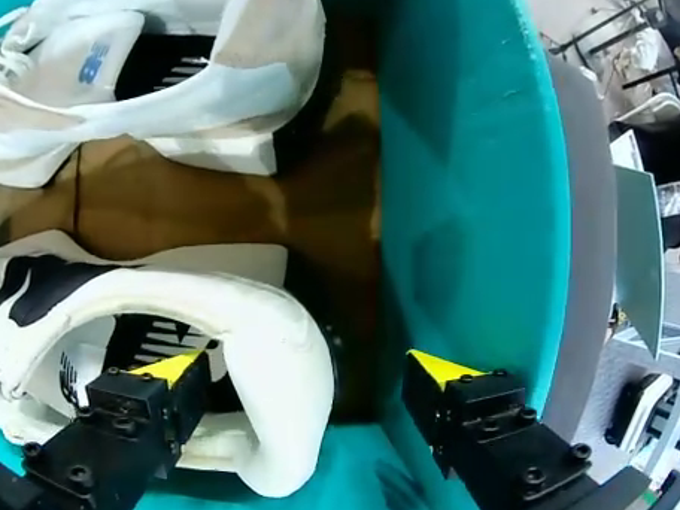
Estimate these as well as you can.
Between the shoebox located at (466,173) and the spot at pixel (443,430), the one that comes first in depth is the spot at pixel (443,430).
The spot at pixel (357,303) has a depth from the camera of 0.20 meters.
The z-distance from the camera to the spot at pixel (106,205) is 0.16 meters.
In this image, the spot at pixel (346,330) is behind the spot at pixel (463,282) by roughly 0.08 meters.
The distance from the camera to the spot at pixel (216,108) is 0.10 meters.
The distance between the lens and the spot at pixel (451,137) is 0.11 meters.
